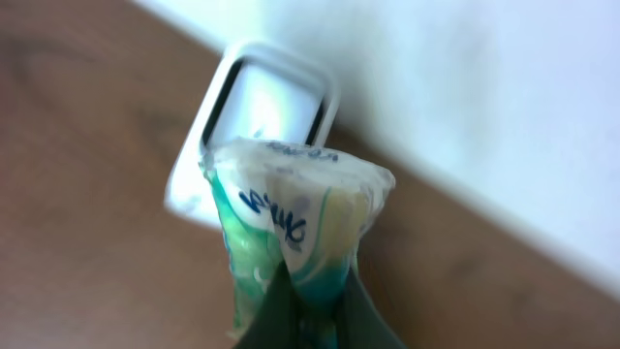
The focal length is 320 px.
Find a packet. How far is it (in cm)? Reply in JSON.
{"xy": [300, 194], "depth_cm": 7.7}
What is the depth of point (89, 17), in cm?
28.5
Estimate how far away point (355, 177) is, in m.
0.086
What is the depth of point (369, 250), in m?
0.317
